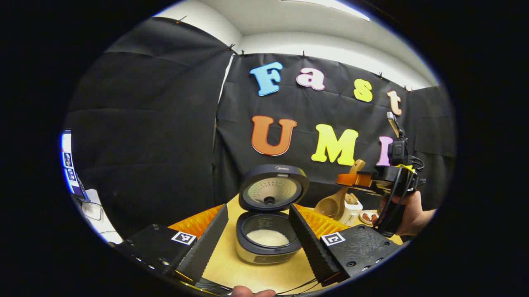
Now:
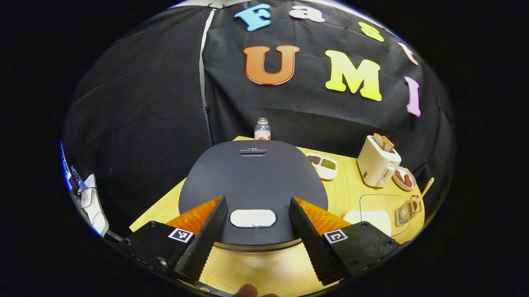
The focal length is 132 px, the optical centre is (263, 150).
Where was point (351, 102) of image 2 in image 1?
[330, 169]
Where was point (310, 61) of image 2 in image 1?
[303, 135]
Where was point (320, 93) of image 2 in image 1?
[306, 164]
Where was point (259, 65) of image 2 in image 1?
[263, 136]
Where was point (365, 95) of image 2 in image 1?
[341, 162]
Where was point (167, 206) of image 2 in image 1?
hidden
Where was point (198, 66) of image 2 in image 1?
[213, 123]
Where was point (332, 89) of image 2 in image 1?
[315, 161]
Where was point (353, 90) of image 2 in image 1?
[331, 160]
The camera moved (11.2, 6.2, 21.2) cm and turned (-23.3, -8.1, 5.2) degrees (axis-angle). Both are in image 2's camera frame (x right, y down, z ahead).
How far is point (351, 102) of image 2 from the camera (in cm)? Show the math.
Same point in image 1: (330, 169)
Lens distortion: too large to triangulate
Estimated depth ≈ 51.9 cm
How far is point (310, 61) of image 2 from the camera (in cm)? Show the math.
Same point in image 1: (303, 135)
Lens distortion: too large to triangulate
Estimated depth ≈ 49.9 cm
